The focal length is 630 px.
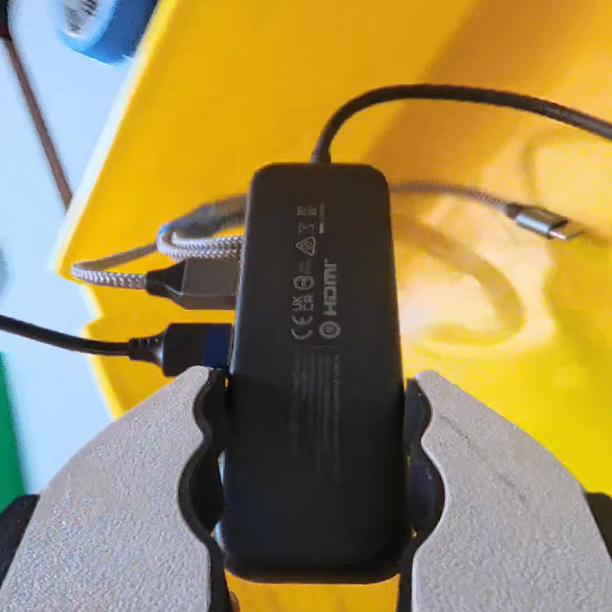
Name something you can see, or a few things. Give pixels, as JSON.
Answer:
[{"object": "grey braided USB cable", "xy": [166, 243]}]

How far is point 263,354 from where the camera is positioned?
13.8 cm

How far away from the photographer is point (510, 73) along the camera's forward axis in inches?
9.51

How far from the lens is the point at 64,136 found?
495 millimetres

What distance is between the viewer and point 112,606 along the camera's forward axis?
7.0cm

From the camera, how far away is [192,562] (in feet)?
0.250
